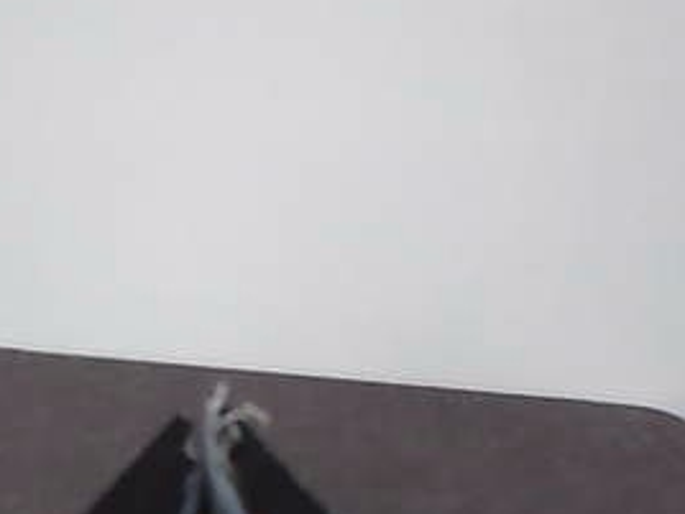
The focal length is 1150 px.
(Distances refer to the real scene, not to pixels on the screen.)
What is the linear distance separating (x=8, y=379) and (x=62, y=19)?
0.891 feet

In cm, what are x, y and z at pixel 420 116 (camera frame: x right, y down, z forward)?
(5.5, -10.1, 83.1)

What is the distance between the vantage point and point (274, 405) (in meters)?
0.875

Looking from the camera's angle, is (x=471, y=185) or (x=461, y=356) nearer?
(x=471, y=185)

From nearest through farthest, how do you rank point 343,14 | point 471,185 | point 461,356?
point 343,14, point 471,185, point 461,356

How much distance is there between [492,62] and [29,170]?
34.4 centimetres

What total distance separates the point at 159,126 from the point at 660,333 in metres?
0.416

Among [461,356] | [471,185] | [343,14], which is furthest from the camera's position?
[461,356]

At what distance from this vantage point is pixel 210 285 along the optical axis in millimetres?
889

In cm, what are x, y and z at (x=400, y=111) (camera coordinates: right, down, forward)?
(4.1, -10.4, 82.8)

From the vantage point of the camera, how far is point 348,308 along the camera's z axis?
904mm

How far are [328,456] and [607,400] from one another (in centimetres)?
25.2

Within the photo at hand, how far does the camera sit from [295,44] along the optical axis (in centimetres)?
80.2

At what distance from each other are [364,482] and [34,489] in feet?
0.734

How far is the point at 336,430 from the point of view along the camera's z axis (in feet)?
2.803

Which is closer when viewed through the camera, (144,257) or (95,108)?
(95,108)

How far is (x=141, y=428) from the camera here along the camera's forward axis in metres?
0.818

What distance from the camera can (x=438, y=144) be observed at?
2.758 feet

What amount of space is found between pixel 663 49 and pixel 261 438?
39.1cm

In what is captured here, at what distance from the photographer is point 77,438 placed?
2.610 feet

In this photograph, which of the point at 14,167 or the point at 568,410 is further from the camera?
the point at 568,410

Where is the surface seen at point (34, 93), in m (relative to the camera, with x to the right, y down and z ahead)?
(-0.220, -0.117, 0.804)

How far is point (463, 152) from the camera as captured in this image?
33.26 inches
